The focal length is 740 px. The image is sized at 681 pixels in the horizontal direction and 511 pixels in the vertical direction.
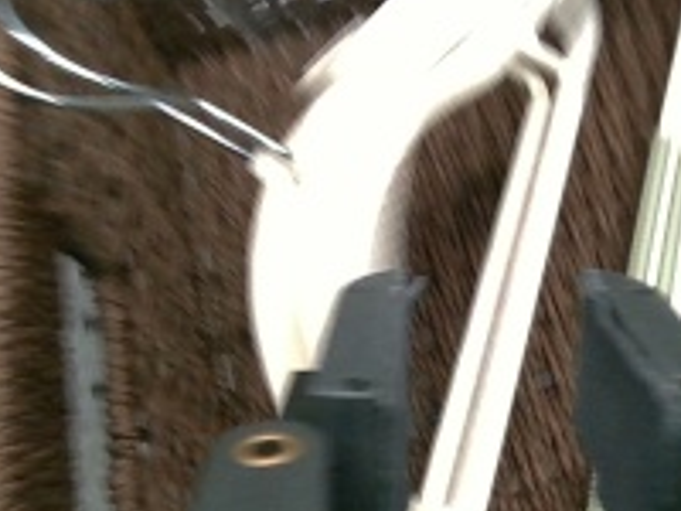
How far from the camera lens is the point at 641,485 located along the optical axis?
0.078m

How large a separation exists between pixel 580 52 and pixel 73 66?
18.5cm

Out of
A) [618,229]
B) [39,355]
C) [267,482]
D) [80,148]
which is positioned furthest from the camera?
[618,229]

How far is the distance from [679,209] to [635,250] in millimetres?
22

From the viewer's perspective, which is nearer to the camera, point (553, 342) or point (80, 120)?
point (80, 120)

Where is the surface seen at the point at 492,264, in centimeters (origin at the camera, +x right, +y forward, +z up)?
(4.6, 22.1, -0.3)

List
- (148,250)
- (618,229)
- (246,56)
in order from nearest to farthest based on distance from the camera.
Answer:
(148,250) → (618,229) → (246,56)

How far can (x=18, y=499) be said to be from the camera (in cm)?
12.6

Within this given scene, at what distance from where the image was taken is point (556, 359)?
0.232 m

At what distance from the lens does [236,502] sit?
0.215 feet

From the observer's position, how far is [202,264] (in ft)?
0.896

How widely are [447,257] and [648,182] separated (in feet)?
0.246

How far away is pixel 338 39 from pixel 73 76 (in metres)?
0.147

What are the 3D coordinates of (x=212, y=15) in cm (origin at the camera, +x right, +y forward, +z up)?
(-5.0, 30.9, 9.7)

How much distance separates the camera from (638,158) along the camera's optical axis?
0.260 meters

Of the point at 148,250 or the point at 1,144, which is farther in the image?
the point at 148,250

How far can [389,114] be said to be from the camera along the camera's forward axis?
0.195 metres

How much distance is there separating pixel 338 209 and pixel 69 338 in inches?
2.65

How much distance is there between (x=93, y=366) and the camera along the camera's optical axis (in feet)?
0.574

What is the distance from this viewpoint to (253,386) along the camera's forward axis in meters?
0.248

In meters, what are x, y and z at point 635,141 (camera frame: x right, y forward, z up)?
(0.109, 0.264, 0.042)

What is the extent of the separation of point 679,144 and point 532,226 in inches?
2.89

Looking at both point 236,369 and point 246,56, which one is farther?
point 246,56
